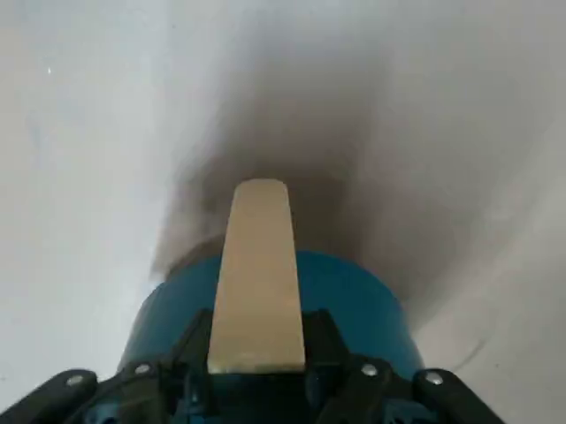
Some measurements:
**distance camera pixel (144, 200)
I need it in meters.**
0.239 m

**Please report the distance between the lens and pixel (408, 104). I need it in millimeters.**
210 mm

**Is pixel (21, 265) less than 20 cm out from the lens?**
no

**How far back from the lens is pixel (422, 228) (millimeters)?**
260 mm

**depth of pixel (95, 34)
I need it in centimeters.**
18.4 cm

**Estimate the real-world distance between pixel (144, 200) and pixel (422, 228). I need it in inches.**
8.1 in

